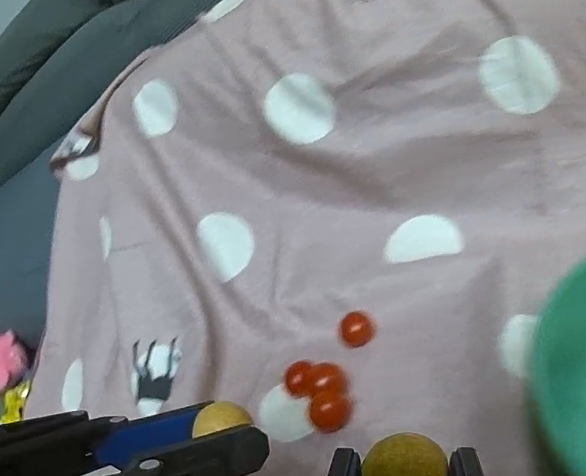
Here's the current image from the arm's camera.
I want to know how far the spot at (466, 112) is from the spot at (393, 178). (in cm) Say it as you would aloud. nine centimetres
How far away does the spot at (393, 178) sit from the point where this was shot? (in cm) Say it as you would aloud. forty-one centimetres
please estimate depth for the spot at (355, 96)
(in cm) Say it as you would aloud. forty centimetres
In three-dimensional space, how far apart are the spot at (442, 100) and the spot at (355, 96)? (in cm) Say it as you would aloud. eight centimetres
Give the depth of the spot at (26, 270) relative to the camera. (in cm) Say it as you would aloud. sixty-nine centimetres
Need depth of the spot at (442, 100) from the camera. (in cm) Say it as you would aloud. thirty-seven centimetres
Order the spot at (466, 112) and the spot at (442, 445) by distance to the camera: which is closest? the spot at (442, 445)
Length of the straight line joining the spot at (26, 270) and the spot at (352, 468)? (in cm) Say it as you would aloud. seventy-six centimetres
